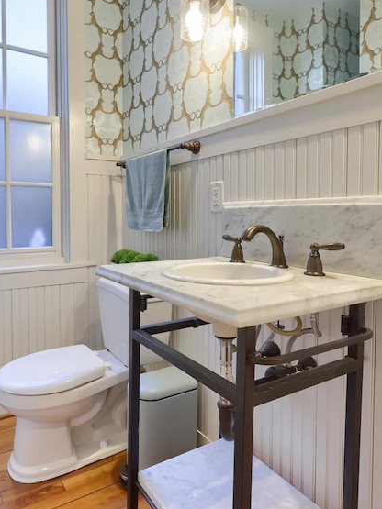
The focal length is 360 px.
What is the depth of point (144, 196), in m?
1.71
